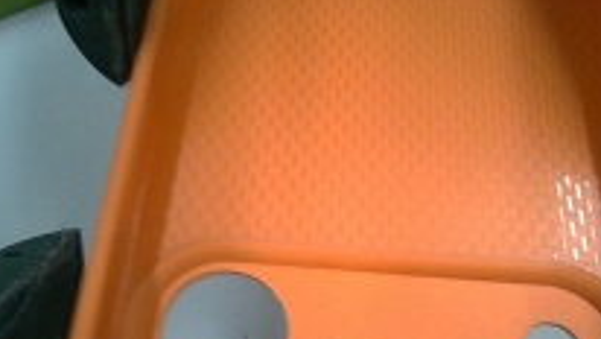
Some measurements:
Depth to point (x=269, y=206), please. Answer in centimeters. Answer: 8.9 cm
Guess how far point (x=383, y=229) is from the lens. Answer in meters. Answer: 0.086 m
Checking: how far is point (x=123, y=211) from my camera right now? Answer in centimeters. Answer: 8.3 cm
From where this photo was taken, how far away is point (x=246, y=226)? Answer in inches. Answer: 3.4 in
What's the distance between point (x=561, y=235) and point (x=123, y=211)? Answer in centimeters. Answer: 5.9 cm
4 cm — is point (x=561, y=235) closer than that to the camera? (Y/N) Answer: N
